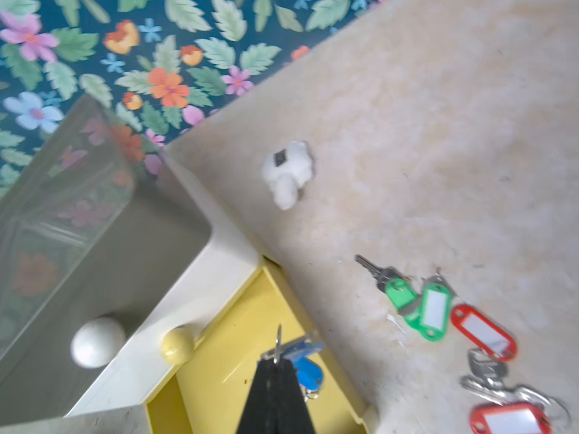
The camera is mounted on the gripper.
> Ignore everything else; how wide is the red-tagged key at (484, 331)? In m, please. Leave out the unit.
0.023
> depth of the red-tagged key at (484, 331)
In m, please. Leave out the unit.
0.217
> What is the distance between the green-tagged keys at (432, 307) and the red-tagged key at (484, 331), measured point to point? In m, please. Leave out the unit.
0.039
